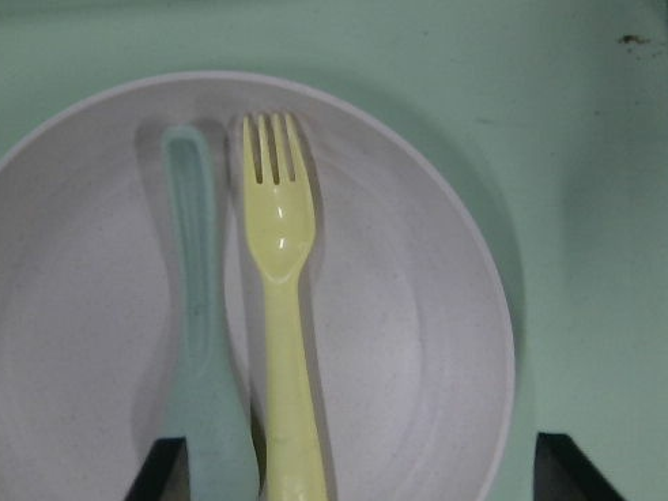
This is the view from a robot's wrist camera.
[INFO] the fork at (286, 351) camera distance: 22.6 centimetres
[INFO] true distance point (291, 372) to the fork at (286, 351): 0.7 centimetres
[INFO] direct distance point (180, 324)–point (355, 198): 7.9 centimetres
